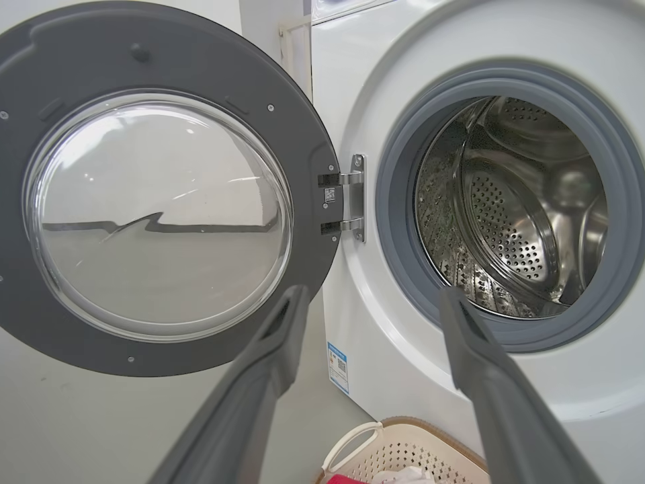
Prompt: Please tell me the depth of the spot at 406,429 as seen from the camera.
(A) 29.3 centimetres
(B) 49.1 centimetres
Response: B

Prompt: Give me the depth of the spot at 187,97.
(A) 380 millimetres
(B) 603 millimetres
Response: A

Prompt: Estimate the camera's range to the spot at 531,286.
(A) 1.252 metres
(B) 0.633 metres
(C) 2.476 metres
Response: B

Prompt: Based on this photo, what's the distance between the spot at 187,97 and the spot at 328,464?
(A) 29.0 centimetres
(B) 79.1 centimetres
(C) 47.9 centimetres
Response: C

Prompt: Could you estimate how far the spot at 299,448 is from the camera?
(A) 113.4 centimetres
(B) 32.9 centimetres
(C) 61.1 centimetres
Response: C

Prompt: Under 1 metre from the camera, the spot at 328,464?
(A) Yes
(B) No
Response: A

